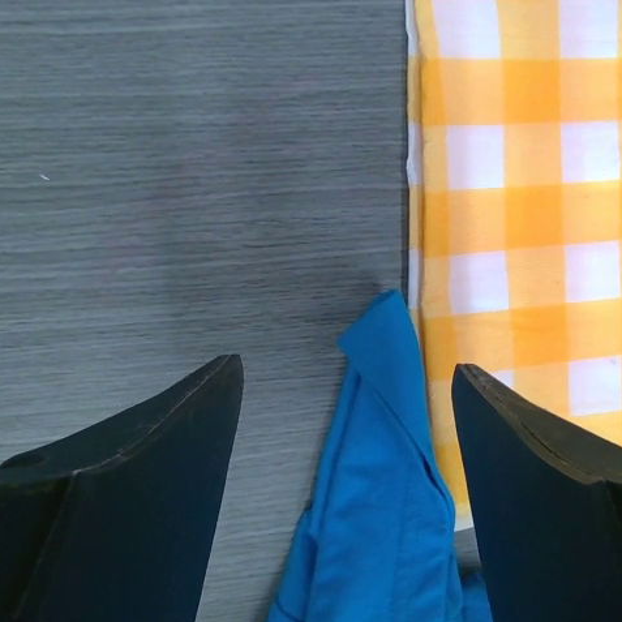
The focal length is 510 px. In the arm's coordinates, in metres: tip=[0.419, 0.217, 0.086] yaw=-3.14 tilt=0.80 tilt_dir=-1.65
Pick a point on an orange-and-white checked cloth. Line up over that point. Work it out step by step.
Orange-and-white checked cloth: at (588, 163)
Going straight down, the gripper lands at: (336, 350)
Gap right in the image ≈ 0.106 m
Gap up in the image ≈ 0.077 m
Image right, in the arm's axes = (cos(yaw), sin(yaw)) = (cos(-3.14), sin(-3.14)) = (-1.000, -0.002)
Image up, in the arm's axes = (-sin(yaw), cos(yaw)) = (0.002, -1.000)
Move = gap right × image right + gap up × image up = 0.106 × (-1.000, -0.002) + 0.077 × (0.002, -1.000) = (-0.106, -0.077) m
Target = tip + move = (0.419, 0.217) + (-0.106, -0.077) = (0.313, 0.140) m
Length of the move = √((-0.106)² + (-0.077)²) = 0.131 m
Already lined up (within 0.02 m)? 0.131 ≥ 0.02, so no
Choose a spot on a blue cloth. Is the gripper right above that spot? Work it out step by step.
Blue cloth: at (370, 560)
Going straight down, the gripper lands at: (336, 350)
Gap right in the image ≈ 0.015 m
Gap up in the image ≈ -0.087 m
Image right, in the arm's axes = (cos(yaw), sin(yaw)) = (cos(-3.14), sin(-3.14)) = (-1.000, -0.002)
Image up, in the arm's axes = (-sin(yaw), cos(yaw)) = (0.002, -1.000)
Move = gap right × image right + gap up × image up = 0.015 × (-1.000, -0.002) + (-0.087) × (0.002, -1.000) = (-0.015, 0.087) m
Target = tip + move = (0.419, 0.217) + (-0.015, 0.087) = (0.404, 0.304) m
Length of the move = √((-0.015)² + 0.087²) = 0.088 m
Lined up (within 0.02 m)? 0.088 ≥ 0.02, so no
